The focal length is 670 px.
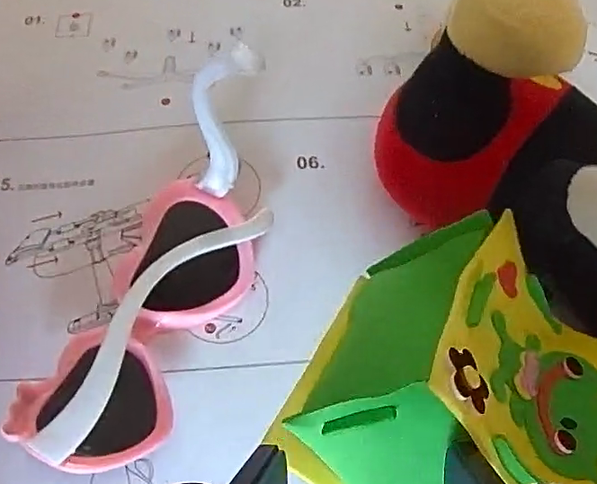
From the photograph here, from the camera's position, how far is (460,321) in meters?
0.142

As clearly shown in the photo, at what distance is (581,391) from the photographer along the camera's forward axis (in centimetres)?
16.8

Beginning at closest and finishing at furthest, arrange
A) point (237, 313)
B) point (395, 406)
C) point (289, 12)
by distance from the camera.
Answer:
point (395, 406), point (237, 313), point (289, 12)

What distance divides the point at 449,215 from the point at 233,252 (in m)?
0.081

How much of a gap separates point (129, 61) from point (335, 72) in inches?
3.81

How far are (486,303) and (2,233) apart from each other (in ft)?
0.649

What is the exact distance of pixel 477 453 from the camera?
0.125m

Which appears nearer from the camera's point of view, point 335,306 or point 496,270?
point 496,270

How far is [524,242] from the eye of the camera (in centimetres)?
19.2

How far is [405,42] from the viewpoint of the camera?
1.041 ft

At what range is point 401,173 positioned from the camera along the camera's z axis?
9.32 inches

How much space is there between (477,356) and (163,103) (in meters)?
0.200

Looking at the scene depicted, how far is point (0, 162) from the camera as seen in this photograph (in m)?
0.274

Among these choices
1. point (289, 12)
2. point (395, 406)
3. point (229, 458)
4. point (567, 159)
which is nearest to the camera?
point (395, 406)

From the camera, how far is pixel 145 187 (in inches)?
10.73

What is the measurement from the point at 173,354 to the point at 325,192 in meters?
0.089

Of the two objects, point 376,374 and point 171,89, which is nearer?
point 376,374

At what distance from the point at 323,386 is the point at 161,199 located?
0.138 metres

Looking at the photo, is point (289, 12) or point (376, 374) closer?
point (376, 374)

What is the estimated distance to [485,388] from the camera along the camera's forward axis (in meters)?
0.139

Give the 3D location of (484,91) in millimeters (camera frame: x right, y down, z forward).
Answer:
(59, -50, 209)

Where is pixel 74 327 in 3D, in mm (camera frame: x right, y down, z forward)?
(-85, 31, 243)

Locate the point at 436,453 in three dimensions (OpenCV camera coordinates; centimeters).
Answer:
(2.8, 4.4, 13.2)
